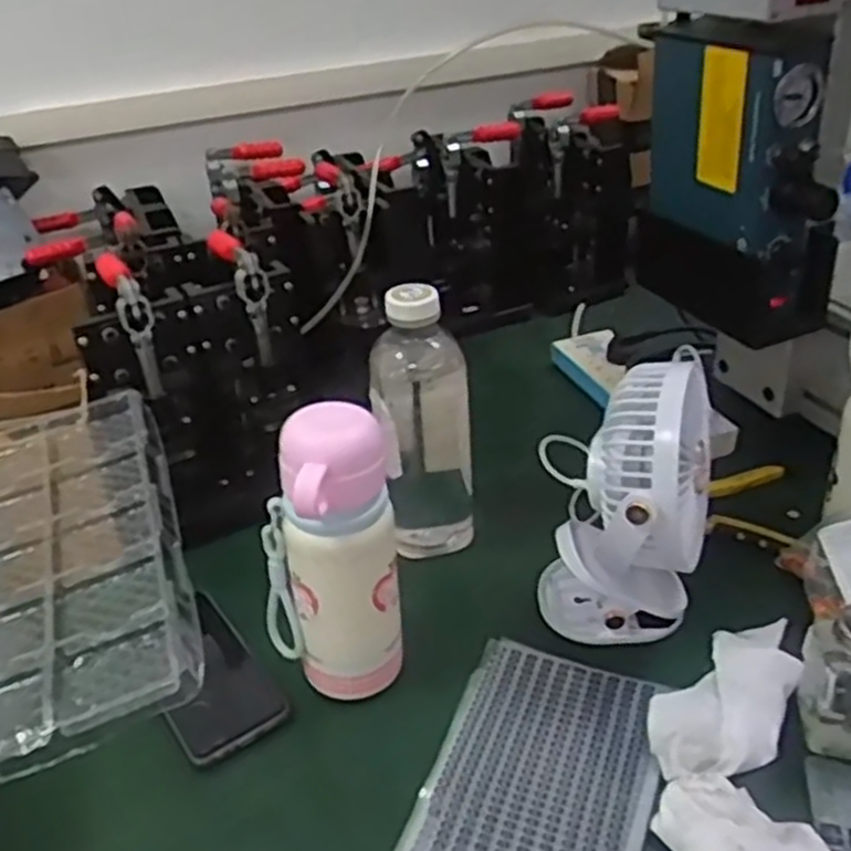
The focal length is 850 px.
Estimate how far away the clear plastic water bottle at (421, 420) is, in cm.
70.1
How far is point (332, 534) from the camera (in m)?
0.539
